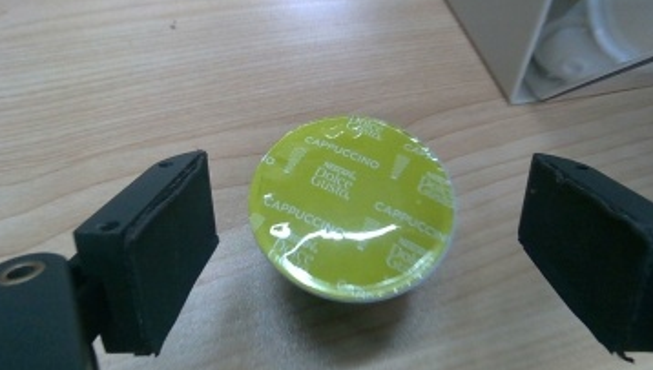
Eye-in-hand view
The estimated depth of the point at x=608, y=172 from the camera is 15.2 centimeters.
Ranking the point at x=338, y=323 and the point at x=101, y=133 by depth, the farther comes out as the point at x=101, y=133.
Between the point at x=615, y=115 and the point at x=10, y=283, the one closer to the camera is the point at x=10, y=283.
